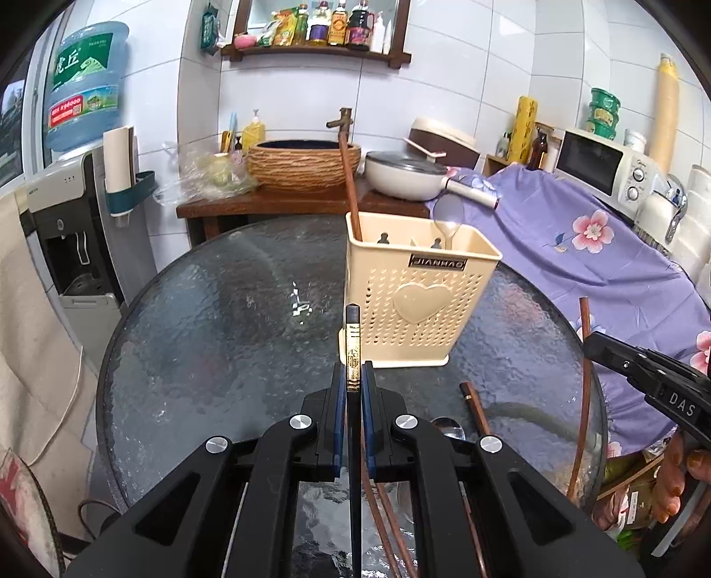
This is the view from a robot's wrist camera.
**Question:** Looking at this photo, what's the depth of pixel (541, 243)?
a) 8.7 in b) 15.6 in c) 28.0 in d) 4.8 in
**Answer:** c

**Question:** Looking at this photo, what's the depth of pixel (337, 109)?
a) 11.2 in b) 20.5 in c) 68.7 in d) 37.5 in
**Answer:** d

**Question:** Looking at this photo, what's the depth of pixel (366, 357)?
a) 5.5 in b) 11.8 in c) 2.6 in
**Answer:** b

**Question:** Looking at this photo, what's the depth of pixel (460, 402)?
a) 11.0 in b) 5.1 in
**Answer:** a

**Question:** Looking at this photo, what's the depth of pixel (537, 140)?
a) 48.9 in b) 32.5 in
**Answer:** b

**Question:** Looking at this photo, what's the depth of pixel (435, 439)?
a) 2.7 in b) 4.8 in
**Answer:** a

